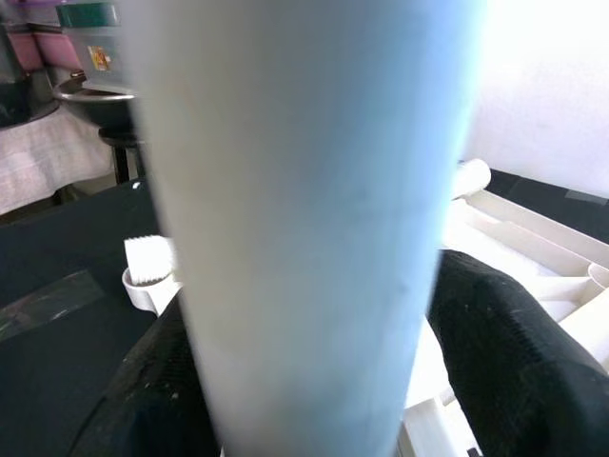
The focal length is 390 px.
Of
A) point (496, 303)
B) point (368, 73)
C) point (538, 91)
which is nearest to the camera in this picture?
point (368, 73)

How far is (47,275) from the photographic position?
0.481 metres

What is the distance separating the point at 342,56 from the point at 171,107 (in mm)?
25

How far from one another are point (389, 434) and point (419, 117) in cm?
5.6

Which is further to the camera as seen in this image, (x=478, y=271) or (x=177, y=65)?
(x=478, y=271)

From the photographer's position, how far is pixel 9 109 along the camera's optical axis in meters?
0.882

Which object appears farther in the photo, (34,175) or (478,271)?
(34,175)

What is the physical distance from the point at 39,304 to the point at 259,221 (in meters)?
0.492

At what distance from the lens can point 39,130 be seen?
3.111ft

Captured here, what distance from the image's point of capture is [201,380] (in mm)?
65

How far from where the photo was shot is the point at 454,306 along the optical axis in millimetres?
78

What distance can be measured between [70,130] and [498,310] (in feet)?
3.868

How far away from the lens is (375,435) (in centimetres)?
6.6

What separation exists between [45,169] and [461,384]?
1.175 metres

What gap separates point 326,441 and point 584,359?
4.0cm

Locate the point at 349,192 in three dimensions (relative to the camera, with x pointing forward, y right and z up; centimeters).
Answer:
(5.3, 0.5, 0.5)

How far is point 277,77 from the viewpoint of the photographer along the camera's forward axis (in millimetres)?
47

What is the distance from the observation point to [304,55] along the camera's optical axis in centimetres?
4.6

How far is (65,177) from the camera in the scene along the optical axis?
3.412 feet

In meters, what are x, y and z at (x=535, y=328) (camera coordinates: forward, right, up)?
(0.061, 0.036, -0.016)

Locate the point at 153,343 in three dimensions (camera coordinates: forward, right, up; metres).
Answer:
(0.066, -0.027, -0.019)

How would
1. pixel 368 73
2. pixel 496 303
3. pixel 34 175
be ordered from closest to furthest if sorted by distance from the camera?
pixel 368 73, pixel 496 303, pixel 34 175

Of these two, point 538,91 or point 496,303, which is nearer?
point 496,303
